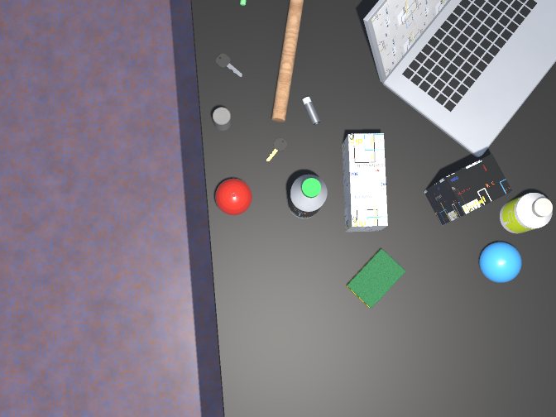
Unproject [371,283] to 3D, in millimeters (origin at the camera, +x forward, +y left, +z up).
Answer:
(1406, -162, -129)

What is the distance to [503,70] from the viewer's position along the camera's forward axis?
1.479 m

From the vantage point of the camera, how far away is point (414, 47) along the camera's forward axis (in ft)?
4.852

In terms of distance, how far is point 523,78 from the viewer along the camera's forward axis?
4.851ft

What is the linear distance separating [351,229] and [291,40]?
359 millimetres

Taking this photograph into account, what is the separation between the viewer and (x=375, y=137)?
4.497ft

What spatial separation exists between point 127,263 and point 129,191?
0.680 ft

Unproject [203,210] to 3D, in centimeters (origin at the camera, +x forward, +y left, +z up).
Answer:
(232.8, 21.3, -0.6)

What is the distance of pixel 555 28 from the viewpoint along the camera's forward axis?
58.77 inches

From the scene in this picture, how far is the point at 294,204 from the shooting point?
133.4 cm

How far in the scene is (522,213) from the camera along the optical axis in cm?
135.5

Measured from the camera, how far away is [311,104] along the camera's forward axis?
1.457 metres

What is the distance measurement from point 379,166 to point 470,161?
205mm

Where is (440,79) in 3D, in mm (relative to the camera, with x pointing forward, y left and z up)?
(1473, -294, 234)

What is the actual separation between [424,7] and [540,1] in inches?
9.56

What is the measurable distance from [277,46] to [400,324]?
547 millimetres

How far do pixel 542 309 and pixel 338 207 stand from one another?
0.400m

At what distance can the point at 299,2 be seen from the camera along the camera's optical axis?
147.0cm
